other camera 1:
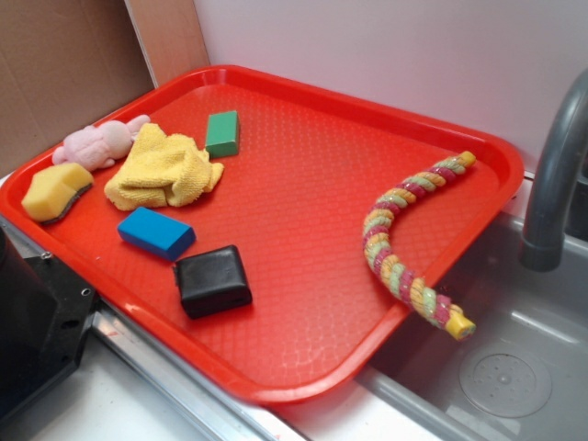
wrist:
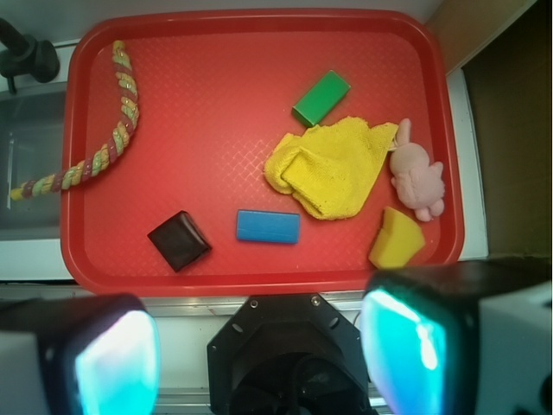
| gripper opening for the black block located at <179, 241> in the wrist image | 4 cm. |
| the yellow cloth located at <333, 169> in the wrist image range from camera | 29 cm. |
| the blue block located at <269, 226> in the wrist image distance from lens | 29 cm. |
